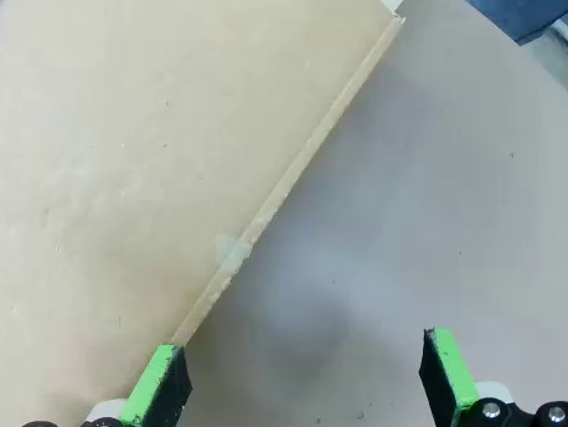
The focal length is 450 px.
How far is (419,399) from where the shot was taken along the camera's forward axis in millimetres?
258

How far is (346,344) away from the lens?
0.258 meters

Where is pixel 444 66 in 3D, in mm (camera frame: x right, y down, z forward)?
(116, -106, 299)

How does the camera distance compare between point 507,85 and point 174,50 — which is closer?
point 174,50

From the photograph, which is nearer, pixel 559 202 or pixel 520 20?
pixel 559 202

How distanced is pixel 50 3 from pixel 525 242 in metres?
0.309

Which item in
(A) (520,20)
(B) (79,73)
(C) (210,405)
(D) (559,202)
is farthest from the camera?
(A) (520,20)

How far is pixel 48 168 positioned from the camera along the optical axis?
13.0 cm

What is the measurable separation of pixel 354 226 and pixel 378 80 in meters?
0.102

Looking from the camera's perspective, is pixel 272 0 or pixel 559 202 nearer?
pixel 272 0

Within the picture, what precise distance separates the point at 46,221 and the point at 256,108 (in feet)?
0.266

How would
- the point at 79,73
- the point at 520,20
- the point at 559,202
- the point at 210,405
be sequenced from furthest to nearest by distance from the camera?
the point at 520,20, the point at 559,202, the point at 210,405, the point at 79,73

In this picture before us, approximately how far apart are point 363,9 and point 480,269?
188 millimetres

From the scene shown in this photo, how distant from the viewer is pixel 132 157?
0.460ft

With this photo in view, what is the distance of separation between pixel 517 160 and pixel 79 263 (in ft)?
0.952

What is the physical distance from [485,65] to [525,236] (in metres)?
0.131

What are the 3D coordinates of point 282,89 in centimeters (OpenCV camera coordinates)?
(-0.1, -4.5, 15.9)

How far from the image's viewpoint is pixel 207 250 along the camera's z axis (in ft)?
0.494

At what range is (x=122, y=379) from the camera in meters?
0.140

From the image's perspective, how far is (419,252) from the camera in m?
0.273

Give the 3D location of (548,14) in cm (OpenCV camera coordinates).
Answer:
(54.9, -41.4, 75.7)

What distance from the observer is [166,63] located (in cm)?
14.3

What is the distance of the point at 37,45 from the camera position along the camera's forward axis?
0.126 metres
